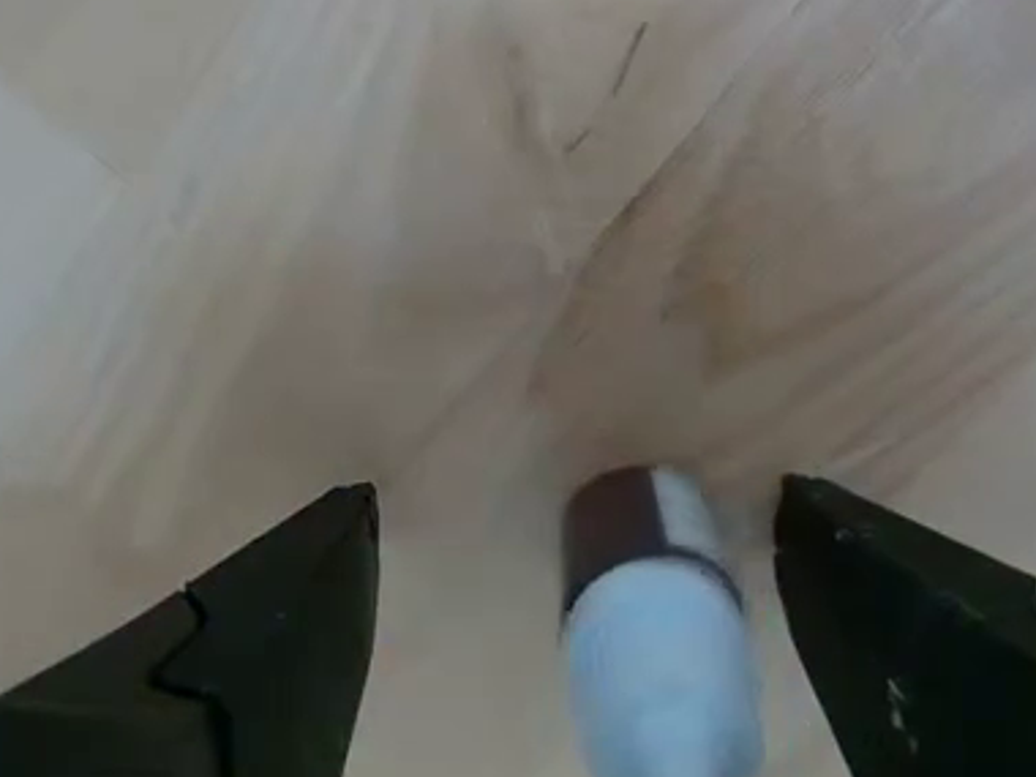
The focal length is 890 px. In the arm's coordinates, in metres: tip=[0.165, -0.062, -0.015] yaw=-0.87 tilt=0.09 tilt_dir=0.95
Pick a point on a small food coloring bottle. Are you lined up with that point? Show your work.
Small food coloring bottle: pixel (655, 639)
Spot straight below the gripper: (571, 501)
Offset right in the picture: about 0.006 m
Offset up in the picture: about 0.000 m
Picture right, in the arm's axes = (cos(yaw), sin(yaw)) = (cos(-0.87), sin(-0.87)) = (0.645, -0.764)
Picture up, in the arm's axes = (-sin(yaw), cos(yaw)) = (0.764, 0.645)
Move = offset right * picture right + offset up * picture up = 0.006 * (0.645, -0.764) + 0.000 * (0.764, 0.645) = (0.004, -0.005) m
Target = tip + move = (0.165, -0.062) + (0.004, -0.005) = (0.169, -0.067) m
Distance to move = sqrt(0.004^2 + (-0.005)^2) = 0.006 m
Lined up (within 0.02 m)? 0.006 < 0.02, so yes
